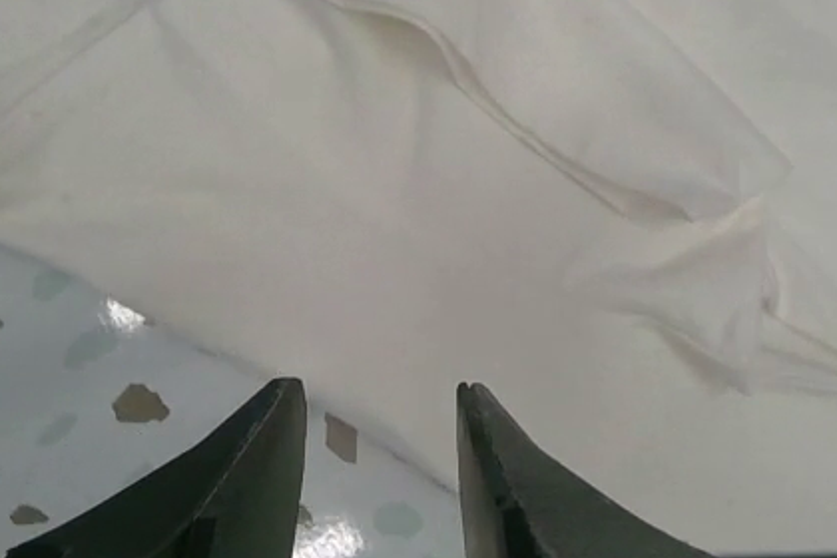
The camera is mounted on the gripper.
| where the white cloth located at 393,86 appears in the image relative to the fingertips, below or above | Above. |
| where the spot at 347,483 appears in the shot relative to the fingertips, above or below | Below. |
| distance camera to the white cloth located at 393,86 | 28.6 centimeters. |
